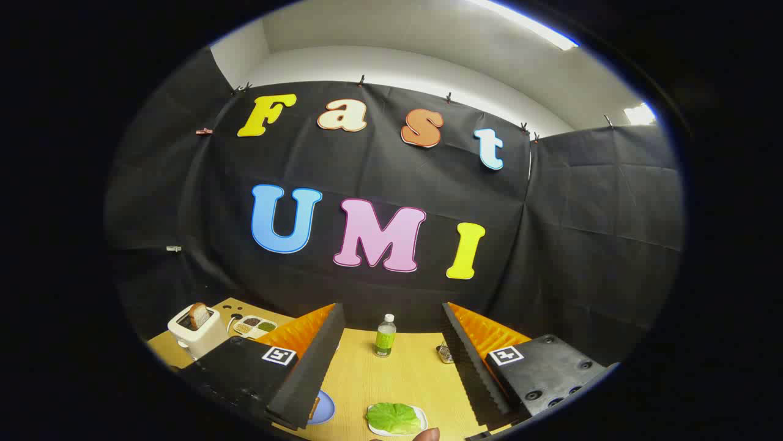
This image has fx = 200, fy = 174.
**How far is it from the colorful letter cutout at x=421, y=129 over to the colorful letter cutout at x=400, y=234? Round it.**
0.57 metres.

